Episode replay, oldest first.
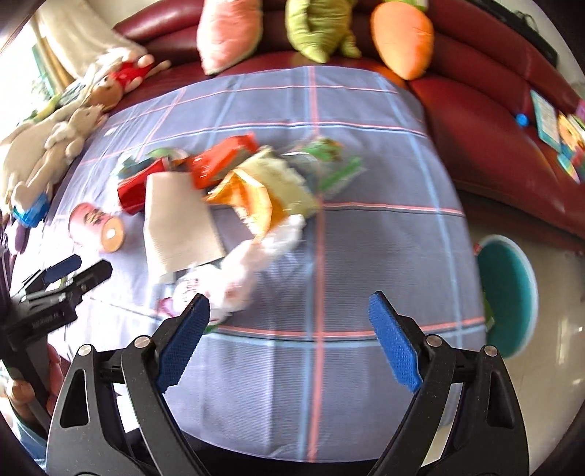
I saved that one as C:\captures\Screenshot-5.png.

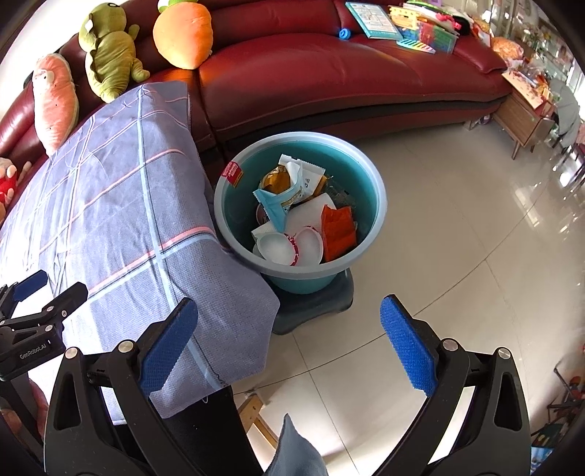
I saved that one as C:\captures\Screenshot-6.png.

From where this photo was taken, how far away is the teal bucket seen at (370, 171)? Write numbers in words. Twelve inches.
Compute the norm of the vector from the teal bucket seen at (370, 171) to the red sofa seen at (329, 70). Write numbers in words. Seventeen inches.
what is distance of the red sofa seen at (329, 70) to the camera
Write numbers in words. Twenty inches.
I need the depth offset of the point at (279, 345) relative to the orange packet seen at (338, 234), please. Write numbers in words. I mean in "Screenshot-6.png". Eleven inches.
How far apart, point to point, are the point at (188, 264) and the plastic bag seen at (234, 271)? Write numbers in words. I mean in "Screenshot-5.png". Three inches.
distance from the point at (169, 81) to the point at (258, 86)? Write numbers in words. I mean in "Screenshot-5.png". Twenty-three inches.
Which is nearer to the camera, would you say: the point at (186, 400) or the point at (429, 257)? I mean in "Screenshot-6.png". The point at (186, 400).
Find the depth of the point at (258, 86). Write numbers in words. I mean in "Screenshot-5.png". Sixteen inches.
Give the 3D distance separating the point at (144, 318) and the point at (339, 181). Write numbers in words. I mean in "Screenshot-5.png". Eleven inches.
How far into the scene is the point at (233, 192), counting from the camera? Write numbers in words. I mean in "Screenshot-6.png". Thirteen inches.
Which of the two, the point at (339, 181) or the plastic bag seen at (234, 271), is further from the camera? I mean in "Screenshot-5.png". The point at (339, 181).
